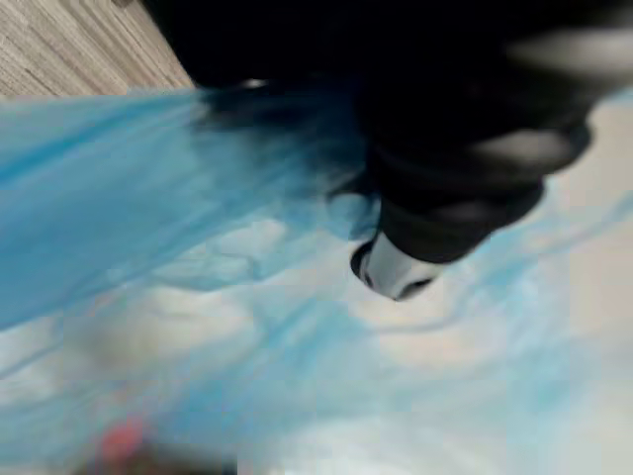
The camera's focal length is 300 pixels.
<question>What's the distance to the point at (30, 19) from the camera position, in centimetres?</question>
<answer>66.5 centimetres</answer>
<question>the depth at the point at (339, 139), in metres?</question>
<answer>0.126 metres</answer>
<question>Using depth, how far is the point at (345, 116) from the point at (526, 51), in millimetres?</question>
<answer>89 millimetres</answer>
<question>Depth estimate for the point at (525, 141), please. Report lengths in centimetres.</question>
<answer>4.6 centimetres</answer>
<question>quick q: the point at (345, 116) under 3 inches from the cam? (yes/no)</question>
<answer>No</answer>
